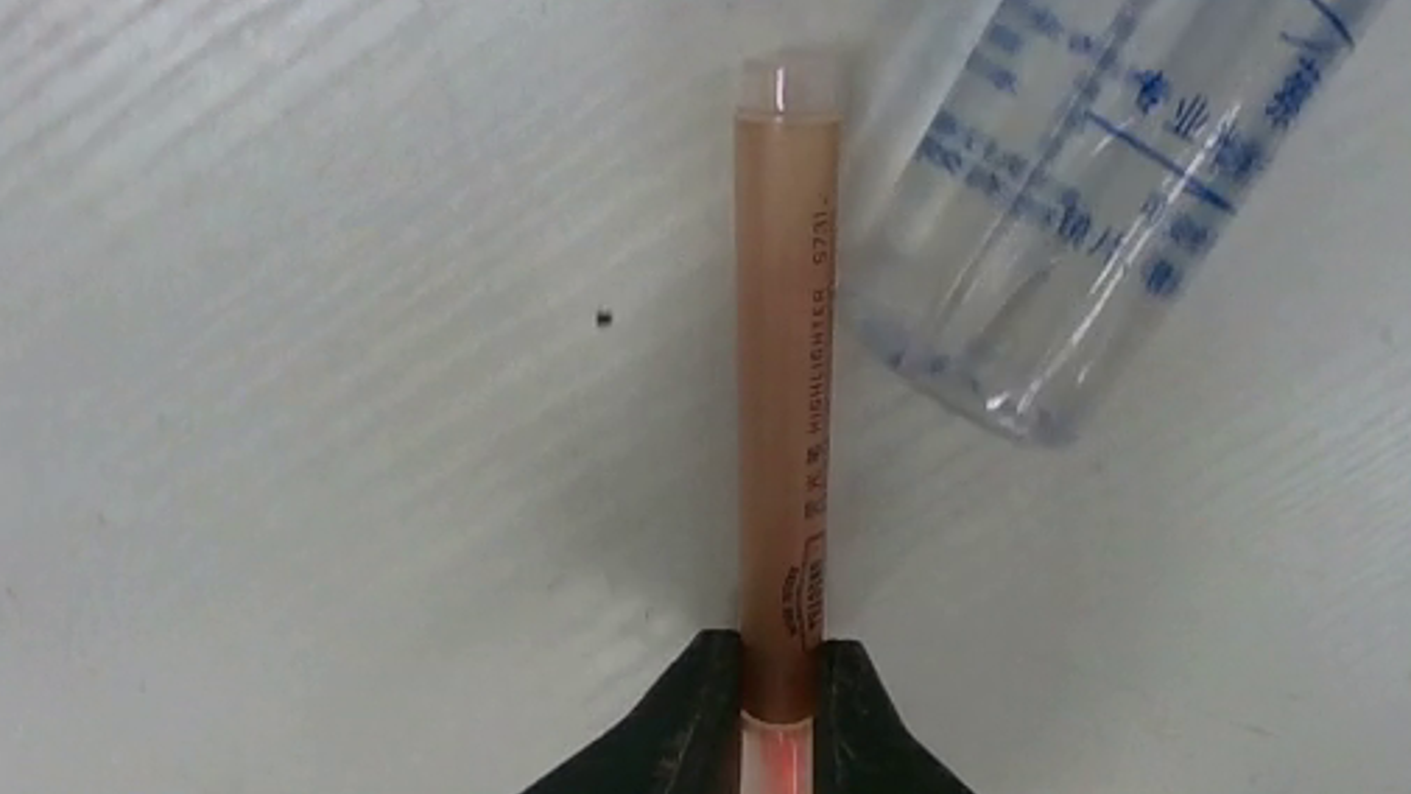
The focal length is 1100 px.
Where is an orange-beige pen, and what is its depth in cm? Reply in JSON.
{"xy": [786, 118], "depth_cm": 11.8}
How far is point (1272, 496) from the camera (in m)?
0.152
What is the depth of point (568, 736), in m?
0.159
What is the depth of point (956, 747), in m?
0.168
